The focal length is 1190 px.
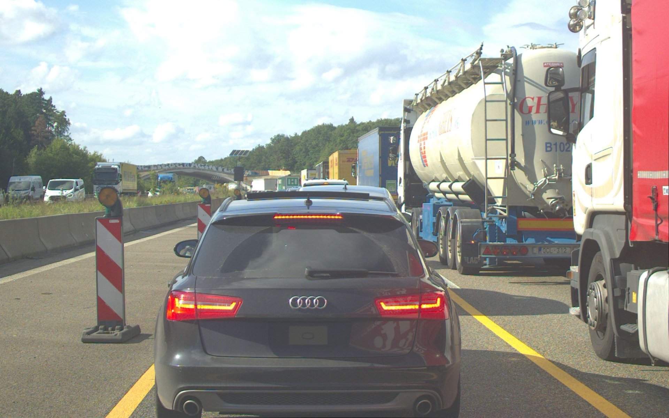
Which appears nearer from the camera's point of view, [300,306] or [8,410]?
[300,306]

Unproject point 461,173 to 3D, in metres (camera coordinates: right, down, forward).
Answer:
(2.52, -0.60, 23.36)

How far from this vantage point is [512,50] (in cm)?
1936

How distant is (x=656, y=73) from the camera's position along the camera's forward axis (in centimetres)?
864

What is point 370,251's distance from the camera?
6570 mm

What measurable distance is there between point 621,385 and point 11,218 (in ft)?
60.4

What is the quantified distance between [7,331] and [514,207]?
9.19 m

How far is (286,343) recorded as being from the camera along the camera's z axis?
21.4ft

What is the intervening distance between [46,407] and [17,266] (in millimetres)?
14600

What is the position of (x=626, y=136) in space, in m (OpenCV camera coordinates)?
(2.43, -0.56, 9.86)

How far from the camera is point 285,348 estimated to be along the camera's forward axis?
6.57 metres

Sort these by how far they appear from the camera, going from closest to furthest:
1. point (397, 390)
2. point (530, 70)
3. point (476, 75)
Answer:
point (397, 390) < point (530, 70) < point (476, 75)

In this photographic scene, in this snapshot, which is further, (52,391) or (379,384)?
(52,391)

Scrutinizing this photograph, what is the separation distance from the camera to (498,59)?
61.9ft

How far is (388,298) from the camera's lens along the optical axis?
649cm

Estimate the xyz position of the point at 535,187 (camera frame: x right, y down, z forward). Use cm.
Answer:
(321, -27, 1889)

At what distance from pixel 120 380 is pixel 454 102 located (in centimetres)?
1729

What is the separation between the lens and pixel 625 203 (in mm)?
9742

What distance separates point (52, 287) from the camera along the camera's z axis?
1784 centimetres

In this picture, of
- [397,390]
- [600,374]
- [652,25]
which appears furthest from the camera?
[600,374]

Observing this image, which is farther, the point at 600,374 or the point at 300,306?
the point at 600,374

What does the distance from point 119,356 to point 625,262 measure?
4554 mm

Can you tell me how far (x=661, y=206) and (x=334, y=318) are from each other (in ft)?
10.5
